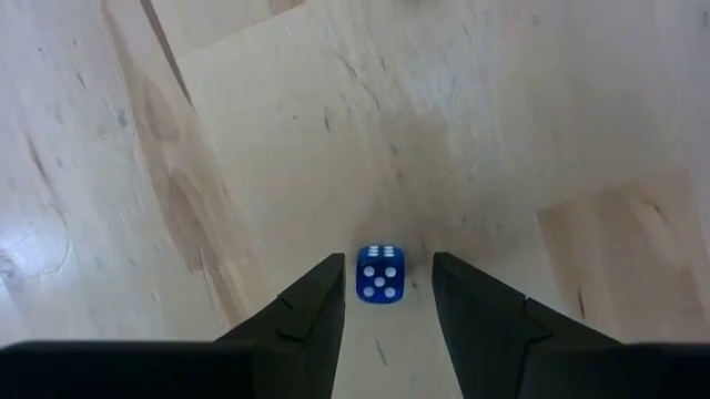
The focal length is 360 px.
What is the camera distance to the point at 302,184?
0.111m

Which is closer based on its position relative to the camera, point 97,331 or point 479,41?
point 479,41

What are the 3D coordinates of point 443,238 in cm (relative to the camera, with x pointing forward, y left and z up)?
(11.1, -2.6, -1.1)

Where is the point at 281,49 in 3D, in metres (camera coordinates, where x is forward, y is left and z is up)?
(0.106, 0.023, 0.045)

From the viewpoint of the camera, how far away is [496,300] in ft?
0.240

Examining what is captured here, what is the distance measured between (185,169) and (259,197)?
2.5 centimetres

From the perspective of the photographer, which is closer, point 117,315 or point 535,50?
point 535,50

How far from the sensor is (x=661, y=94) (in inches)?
3.95

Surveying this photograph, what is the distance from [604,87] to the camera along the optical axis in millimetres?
101

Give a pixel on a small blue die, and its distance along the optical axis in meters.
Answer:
(378, 273), 0.106 meters

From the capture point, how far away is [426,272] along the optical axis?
112 mm

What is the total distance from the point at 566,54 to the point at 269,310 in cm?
10.3

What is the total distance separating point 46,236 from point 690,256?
205 mm

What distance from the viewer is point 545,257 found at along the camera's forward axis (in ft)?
0.359

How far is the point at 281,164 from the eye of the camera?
11.1cm

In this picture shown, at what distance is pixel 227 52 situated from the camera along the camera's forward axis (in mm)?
107
